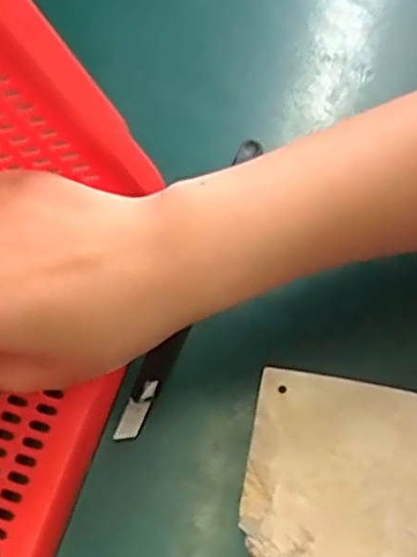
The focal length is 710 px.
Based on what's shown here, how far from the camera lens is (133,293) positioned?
243mm

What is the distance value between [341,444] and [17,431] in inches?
5.32

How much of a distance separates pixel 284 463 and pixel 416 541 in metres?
0.06

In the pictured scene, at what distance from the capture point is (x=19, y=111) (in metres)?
0.28

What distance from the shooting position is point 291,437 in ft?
0.94

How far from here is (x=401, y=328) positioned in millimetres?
334

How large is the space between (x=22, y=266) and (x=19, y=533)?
11.0 cm

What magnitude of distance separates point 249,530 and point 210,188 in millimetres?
132

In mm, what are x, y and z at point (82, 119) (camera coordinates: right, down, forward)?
(-49, -60, 276)

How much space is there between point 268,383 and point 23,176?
0.13 metres

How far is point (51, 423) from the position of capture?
11.58 inches

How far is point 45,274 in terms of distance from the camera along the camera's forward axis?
0.797 feet

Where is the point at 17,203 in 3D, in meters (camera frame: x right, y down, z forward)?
(-0.069, -0.027, 0.259)

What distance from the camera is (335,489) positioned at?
0.28 m

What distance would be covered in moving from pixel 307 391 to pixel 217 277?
0.260 ft

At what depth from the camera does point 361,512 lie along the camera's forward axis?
0.28 metres

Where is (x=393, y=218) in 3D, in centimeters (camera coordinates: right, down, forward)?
(6.7, -2.1, 25.9)

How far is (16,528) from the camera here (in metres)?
0.28
